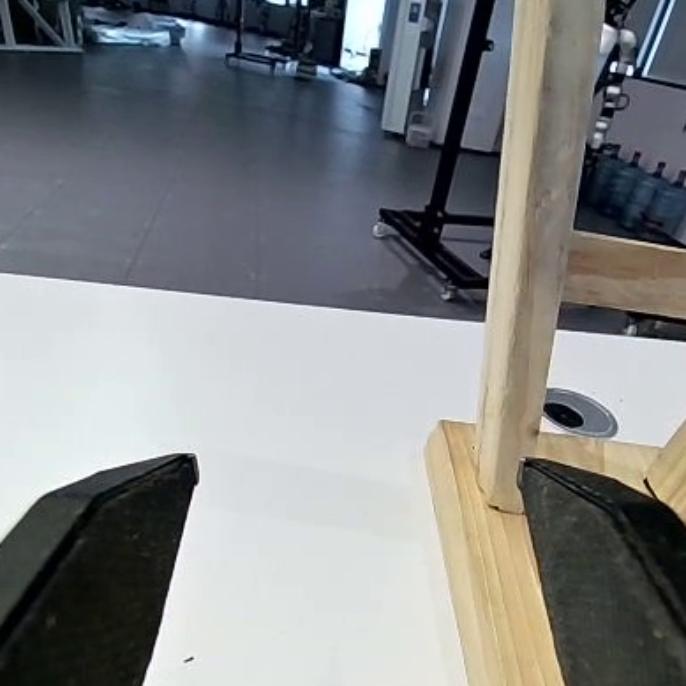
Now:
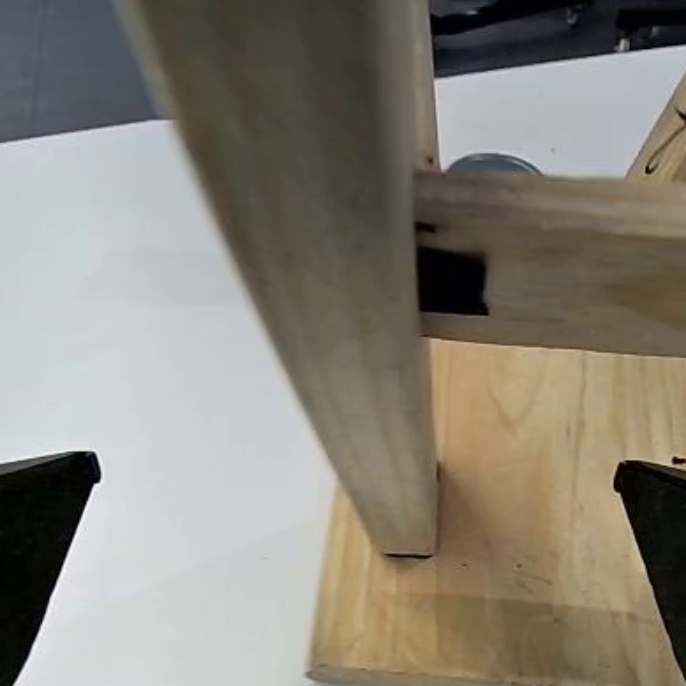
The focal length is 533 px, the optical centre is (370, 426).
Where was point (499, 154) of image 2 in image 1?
[581, 394]
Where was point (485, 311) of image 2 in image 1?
moved
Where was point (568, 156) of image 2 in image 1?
[634, 408]
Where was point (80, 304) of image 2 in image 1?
[236, 431]
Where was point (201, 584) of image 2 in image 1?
out of view
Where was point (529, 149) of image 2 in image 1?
[602, 395]
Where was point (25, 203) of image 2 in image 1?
[198, 344]
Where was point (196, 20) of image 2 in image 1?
moved
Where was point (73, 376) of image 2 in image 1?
[225, 489]
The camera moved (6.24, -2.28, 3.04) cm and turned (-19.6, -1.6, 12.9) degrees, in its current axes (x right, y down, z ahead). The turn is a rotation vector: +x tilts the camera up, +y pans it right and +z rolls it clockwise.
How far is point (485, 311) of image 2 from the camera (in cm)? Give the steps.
Match in image 1: it moved, so can't triangulate
Estimated depth ≈ 7.0 cm
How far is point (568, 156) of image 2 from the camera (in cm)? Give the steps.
Match in image 1: (634, 408)
Lens distortion: small
With the camera's turn undone = (634, 408) rotated by (19.6, 1.6, -12.9) degrees = (645, 146)
Shift in x = 645 - 568 = 77 px
Pixels from centre = 645 - 370 = 275 px
Depth = (focal length × move right - pixels from centre × move ahead) / shift = (533 × 6.24 - 275 × 3.04) / 77 = (3325.92 - 836) / 77 = 2489.92 / 77 = 32.3 cm
